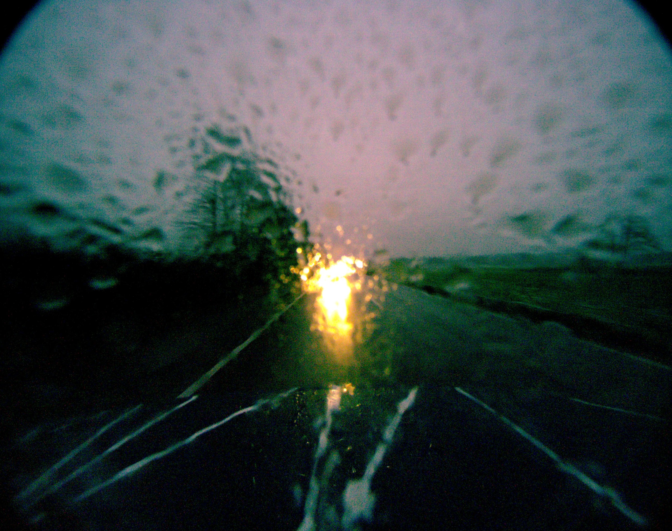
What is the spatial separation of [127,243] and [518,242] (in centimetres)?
1043

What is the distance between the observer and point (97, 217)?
6.76 metres

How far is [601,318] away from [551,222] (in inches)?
551

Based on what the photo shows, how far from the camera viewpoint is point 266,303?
12271 mm

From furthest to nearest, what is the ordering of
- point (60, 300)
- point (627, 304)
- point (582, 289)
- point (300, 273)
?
point (300, 273) → point (582, 289) → point (627, 304) → point (60, 300)

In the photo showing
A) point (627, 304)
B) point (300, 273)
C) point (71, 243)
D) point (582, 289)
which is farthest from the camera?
point (300, 273)

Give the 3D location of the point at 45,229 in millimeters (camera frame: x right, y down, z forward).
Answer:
(-8746, -1173, 7076)

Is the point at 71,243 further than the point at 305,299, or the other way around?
the point at 305,299

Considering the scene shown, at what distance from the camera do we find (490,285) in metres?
28.1

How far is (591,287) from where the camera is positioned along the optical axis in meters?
24.3

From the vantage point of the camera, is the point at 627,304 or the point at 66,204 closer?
the point at 66,204

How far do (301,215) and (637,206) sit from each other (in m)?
51.8

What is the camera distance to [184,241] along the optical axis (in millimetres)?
20853

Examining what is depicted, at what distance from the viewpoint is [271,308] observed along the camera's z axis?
10.0 meters

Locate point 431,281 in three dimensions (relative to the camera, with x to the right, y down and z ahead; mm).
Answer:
(13080, 1929, 32938)

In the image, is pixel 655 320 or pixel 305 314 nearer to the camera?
pixel 305 314

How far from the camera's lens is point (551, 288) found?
77.3 feet

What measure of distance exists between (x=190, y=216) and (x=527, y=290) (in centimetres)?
3287

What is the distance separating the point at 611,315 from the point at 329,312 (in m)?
14.1

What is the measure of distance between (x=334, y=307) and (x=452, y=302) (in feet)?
18.9

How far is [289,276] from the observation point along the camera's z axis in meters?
35.0

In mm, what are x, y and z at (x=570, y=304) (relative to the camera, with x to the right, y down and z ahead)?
(14784, 2275, 14982)

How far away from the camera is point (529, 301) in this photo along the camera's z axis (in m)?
16.1
